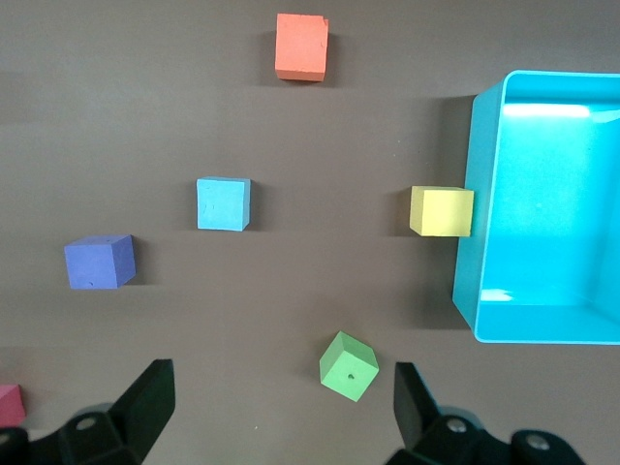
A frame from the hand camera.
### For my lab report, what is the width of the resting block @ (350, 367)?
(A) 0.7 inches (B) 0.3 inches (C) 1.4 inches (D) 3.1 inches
D

